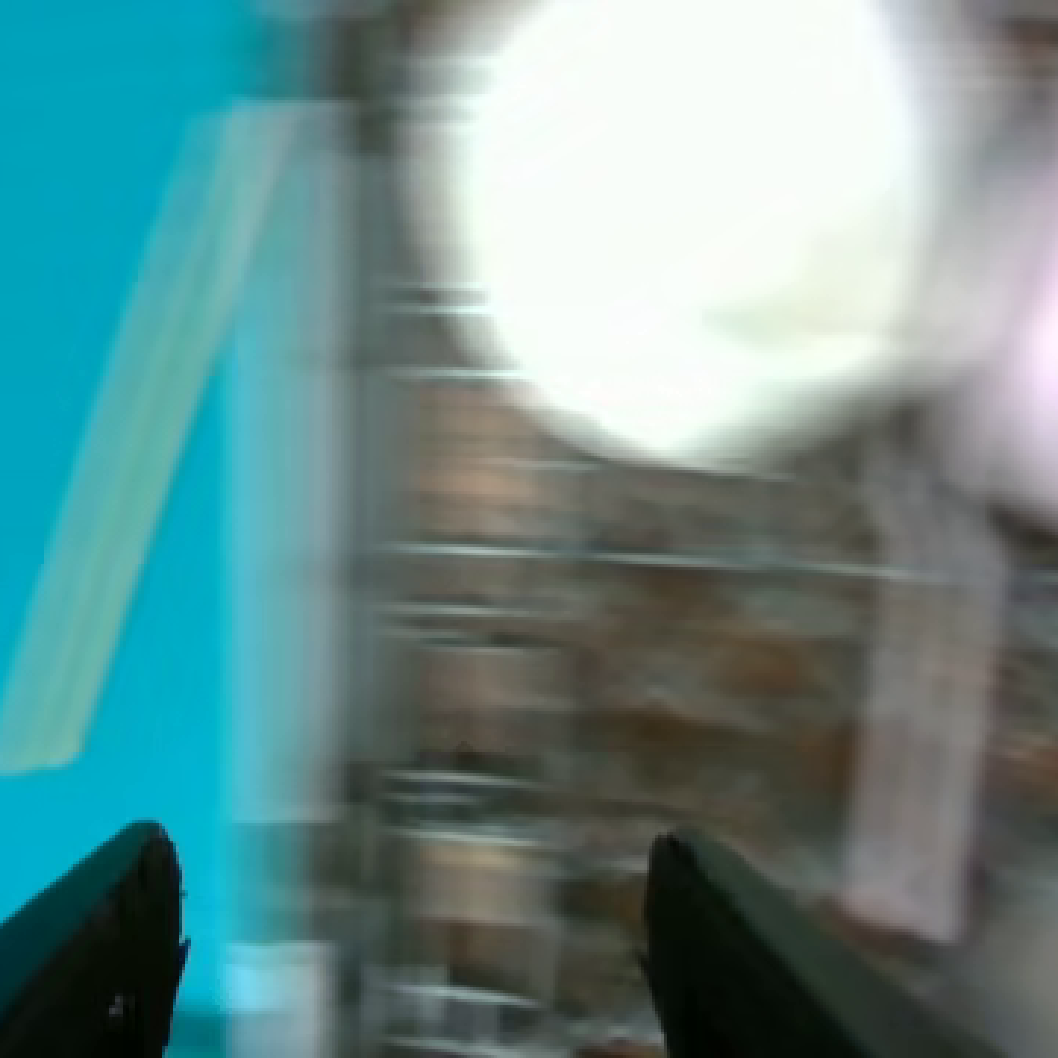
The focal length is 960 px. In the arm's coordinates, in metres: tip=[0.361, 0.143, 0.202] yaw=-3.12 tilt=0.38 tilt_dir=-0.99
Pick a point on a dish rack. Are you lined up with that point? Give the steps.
Dish rack: pixel (612, 633)
Spot straight below the gripper: (551, 568)
Offset right in the image ≈ 0.019 m
Offset up in the image ≈ -0.019 m
Image right, in the arm's axes = (cos(yaw), sin(yaw)) = (cos(-3.12), sin(-3.12)) = (-1.000, -0.022)
Image up, in the arm's axes = (-sin(yaw), cos(yaw)) = (0.022, -1.000)
Move = offset right · image right + offset up · image up = 0.019 · (-1.000, -0.022) + (-0.019) · (0.022, -1.000) = (-0.019, 0.019) m
Target = tip + move = (0.361, 0.143) + (-0.019, 0.019) = (0.342, 0.162) m
Distance to move = √((-0.019)² + 0.019²) = 0.027 m
Lined up (within 0.02 m)? 0.027 ≥ 0.02, so no
